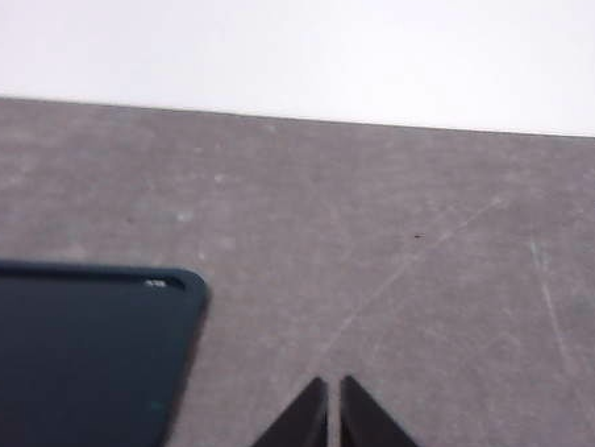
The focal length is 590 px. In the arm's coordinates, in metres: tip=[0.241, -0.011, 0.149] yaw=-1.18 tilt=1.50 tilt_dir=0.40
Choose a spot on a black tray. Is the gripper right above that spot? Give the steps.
Black tray: pixel (29, 365)
Going straight down, the gripper lands: below the image
Offset right in the image ≈ -0.156 m
Offset up in the image ≈ 0.157 m
Image right, in the arm's axes = (cos(yaw), sin(yaw)) = (cos(-1.18), sin(-1.18)) = (0.381, -0.925)
Image up, in the arm's axes = (-sin(yaw), cos(yaw)) = (0.925, 0.381)
Move = offset right × image right + offset up × image up = -0.156 × (0.381, -0.925) + 0.157 × (0.925, 0.381) = (0.086, 0.204) m
Target = tip + move = (0.241, -0.011) + (0.086, 0.204) = (0.327, 0.193) m
Length of the move = √(0.086² + 0.204²) = 0.221 m
Lined up (within 0.02 m)? 0.221 ≥ 0.02, so no
